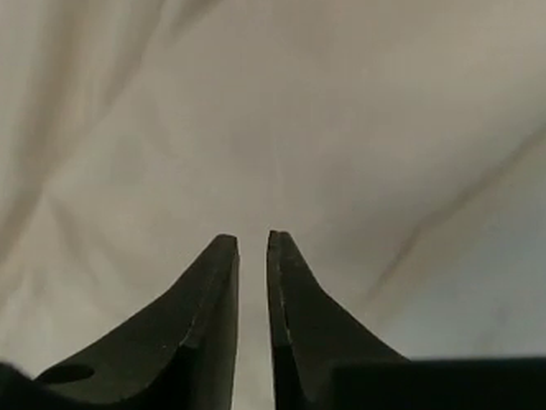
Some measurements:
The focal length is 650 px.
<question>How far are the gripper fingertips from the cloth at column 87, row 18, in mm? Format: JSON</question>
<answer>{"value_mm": 163}</answer>
